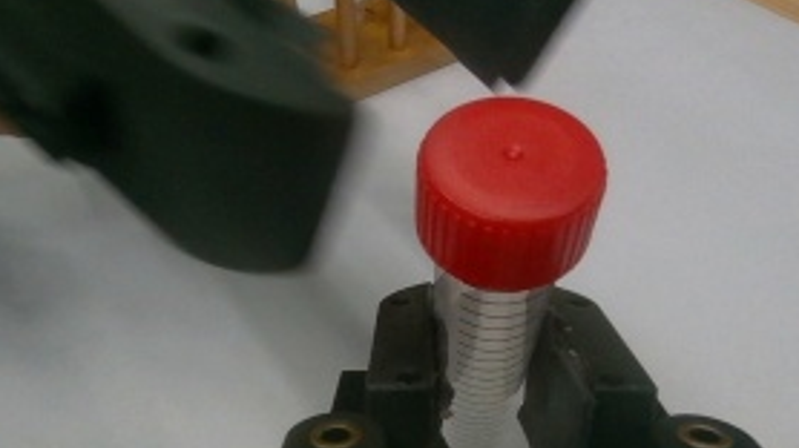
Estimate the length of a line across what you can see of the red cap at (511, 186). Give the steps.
Physical size ≈ 1.8 cm
Edge pixels: (511, 99), (511, 288)
Size in pixels = 288 - 99 = 189 px
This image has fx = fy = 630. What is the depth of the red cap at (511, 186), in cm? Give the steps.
Depth = focal length * physical size / size in pixels = 630 * 1.8 / 189 = 6.0 cm
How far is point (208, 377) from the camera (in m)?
0.232
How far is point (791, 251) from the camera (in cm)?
27.1
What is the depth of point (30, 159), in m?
0.304
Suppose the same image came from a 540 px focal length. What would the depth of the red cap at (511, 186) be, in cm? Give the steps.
Depth = focal length * physical size / size in pixels = 540 * 1.8 / 189 = 5.1 cm
